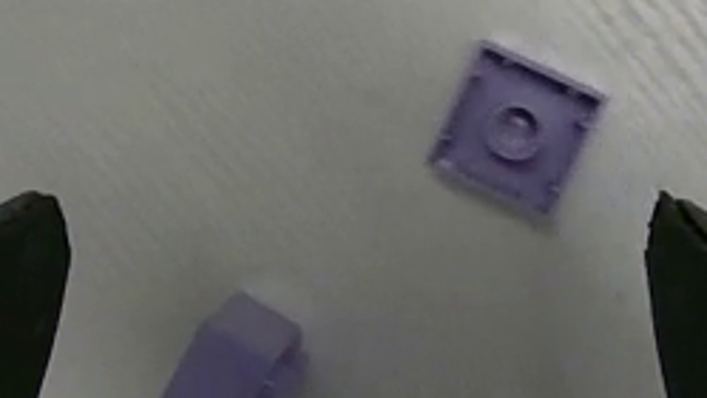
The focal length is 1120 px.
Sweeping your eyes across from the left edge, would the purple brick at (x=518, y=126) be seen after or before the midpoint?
after

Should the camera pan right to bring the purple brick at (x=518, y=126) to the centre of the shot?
yes

